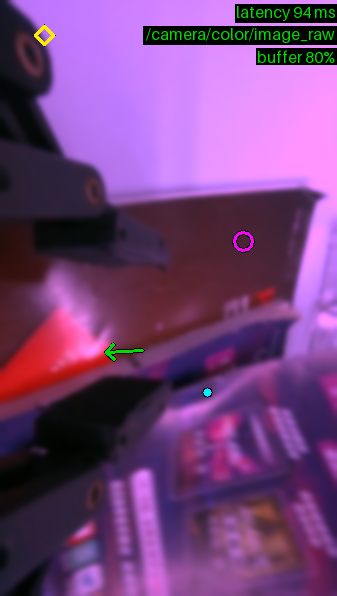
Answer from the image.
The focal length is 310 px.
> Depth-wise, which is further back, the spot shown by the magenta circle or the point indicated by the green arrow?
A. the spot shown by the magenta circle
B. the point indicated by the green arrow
A
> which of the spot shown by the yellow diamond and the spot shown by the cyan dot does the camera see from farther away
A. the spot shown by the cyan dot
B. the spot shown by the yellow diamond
A
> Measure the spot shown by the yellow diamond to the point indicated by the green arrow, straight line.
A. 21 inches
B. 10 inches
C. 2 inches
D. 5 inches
D
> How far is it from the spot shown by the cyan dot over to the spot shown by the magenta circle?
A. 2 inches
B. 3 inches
B
